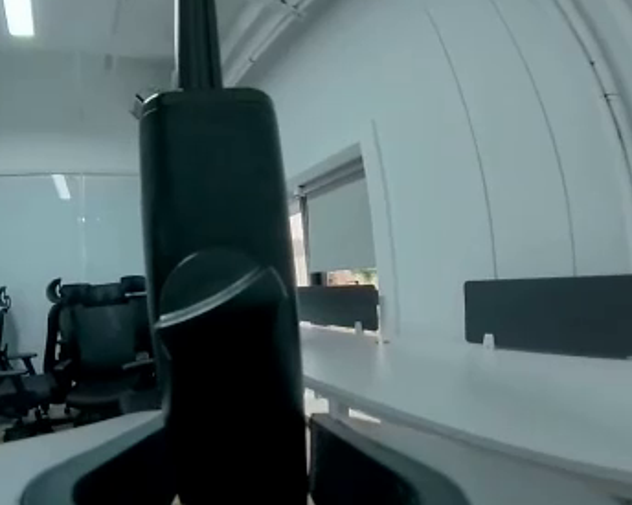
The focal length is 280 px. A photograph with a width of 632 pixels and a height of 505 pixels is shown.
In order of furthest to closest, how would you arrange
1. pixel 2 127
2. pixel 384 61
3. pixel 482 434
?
pixel 2 127, pixel 384 61, pixel 482 434

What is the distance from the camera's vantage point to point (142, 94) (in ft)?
8.047

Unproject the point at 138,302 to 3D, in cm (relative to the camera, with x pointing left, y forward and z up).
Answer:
(167.1, 225.1, -45.9)

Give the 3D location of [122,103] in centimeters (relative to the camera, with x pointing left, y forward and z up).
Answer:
(201.7, 241.6, 173.6)

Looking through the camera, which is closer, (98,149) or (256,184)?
(256,184)

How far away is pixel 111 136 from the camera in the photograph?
2.326 metres

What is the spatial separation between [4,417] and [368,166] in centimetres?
336.2

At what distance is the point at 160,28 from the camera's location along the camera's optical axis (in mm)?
2026

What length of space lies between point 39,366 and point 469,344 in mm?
3201

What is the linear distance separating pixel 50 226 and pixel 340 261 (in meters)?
2.620

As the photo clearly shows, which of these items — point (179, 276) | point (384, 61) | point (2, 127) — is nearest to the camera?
point (179, 276)

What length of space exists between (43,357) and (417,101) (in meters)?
3.367

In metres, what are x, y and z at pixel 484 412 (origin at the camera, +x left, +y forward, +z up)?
(-0.389, 0.542, -0.333)

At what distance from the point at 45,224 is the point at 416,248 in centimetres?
299.3

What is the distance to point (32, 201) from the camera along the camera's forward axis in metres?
1.739

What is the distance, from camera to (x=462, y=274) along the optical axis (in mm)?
1157

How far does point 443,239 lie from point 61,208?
3037 mm

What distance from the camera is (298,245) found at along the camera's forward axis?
2.021 meters

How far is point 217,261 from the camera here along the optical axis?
7.1 cm

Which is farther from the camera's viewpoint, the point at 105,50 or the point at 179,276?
the point at 105,50

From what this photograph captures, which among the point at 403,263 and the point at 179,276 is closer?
the point at 179,276

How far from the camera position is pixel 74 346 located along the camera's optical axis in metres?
1.409

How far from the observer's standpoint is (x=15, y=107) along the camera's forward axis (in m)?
1.623
